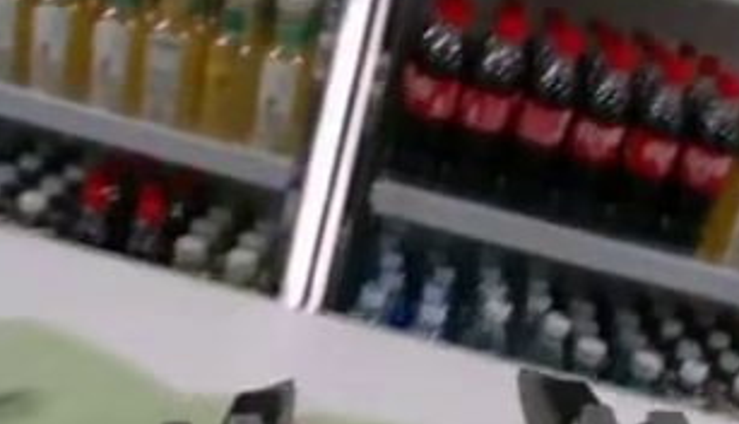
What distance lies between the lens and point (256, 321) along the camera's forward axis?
46.8 centimetres

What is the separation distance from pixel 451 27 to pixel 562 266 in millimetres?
468

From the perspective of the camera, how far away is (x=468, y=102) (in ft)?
3.234

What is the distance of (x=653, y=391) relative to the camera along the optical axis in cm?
104.8

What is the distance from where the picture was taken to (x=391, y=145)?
1000mm

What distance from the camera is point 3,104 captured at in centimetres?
101.5

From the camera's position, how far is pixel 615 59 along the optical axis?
38.32 inches

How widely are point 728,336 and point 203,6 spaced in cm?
88.8

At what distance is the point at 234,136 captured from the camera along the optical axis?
1.025 metres

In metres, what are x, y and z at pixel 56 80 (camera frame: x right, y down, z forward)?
(-0.394, -0.165, 1.022)

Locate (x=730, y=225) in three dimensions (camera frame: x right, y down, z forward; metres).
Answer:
(0.458, 0.017, 0.995)

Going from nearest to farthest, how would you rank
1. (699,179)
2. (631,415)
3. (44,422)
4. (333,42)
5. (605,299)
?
(44,422) → (631,415) → (333,42) → (699,179) → (605,299)

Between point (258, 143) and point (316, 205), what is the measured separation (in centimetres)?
16.2

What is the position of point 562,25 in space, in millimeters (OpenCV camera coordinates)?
(259, -250, 1068)

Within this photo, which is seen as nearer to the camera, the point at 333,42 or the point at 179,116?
the point at 333,42

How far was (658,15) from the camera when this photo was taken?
1.230 meters

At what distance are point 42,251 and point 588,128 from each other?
0.690 metres

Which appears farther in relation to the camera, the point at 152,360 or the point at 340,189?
the point at 340,189

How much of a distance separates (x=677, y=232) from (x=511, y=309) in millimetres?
245

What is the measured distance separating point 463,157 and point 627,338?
35.3 centimetres

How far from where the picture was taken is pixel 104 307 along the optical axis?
445 mm

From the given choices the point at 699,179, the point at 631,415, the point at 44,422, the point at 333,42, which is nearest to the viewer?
the point at 44,422

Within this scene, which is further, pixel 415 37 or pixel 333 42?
pixel 415 37
